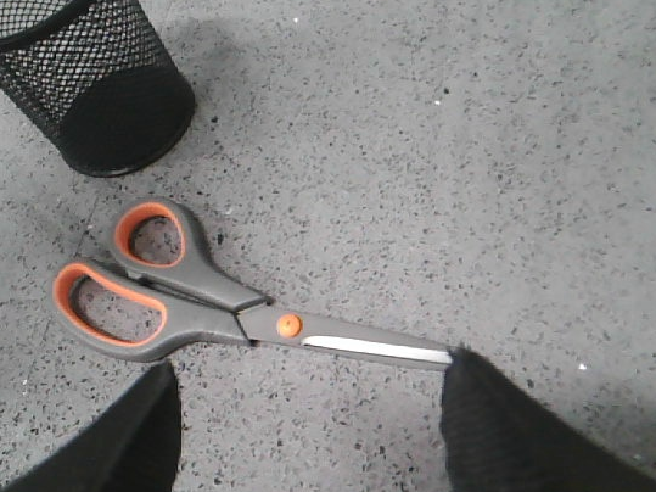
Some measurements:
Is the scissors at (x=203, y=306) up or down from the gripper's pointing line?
down
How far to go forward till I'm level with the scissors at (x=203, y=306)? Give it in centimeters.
13.4
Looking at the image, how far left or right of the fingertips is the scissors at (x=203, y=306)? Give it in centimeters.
4.7 to the left
